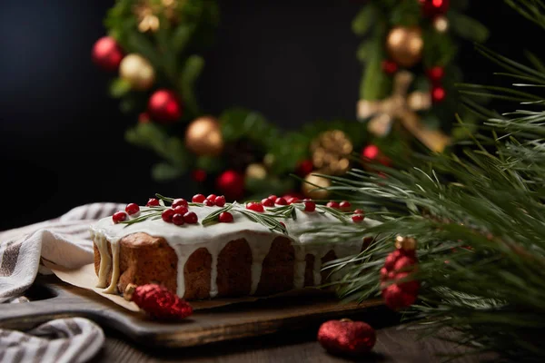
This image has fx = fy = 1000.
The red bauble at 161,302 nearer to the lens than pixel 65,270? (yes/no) Yes.
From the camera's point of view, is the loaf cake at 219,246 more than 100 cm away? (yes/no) No.
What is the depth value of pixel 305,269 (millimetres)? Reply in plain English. Pixel 305,269 sits 807 mm from the camera.
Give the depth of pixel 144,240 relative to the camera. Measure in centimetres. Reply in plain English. Pixel 144,240 appears at a camera distance of 75.7 cm.
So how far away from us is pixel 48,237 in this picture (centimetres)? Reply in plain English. The depth of pixel 48,237 is 87.3 cm.
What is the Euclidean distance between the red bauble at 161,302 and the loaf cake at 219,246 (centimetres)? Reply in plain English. The distance from the red bauble at 161,302 to the loaf cake at 219,246 is 9.3 cm.
